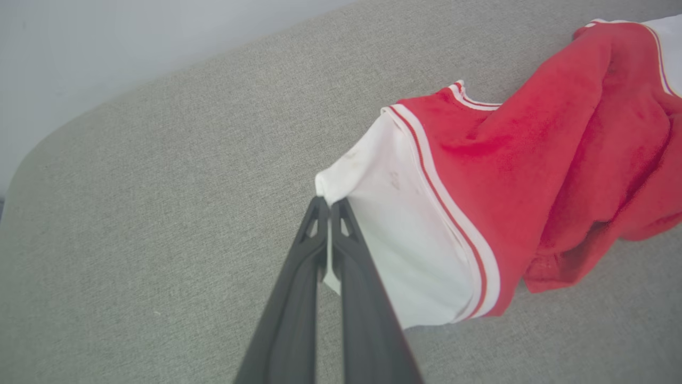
(1) Work out how far point (x=63, y=78) is from the camera's viewpoint.
Solution: ~406 mm
(2) What's the distance from my viewpoint to point (x=270, y=49)?
Solution: ~312 mm
(3) Where along the depth axis is point (x=186, y=161), counting from the camera?
Solution: ~249 mm
(4) Could you estimate how far point (x=506, y=331) is from the camera?
Solution: ~176 mm
(5) Compute the depth of point (x=246, y=288) in camera coordinates.
Solution: ~197 mm
(6) Q: distance between point (x=63, y=78) and point (x=270, y=49)?
Solution: ~388 mm
